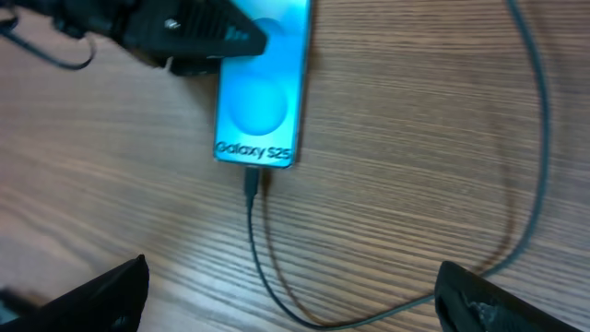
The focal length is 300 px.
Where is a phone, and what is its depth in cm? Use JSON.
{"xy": [263, 78], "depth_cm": 25.1}
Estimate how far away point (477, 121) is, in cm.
20.5
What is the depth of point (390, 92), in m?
0.225
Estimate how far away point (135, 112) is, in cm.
32.2
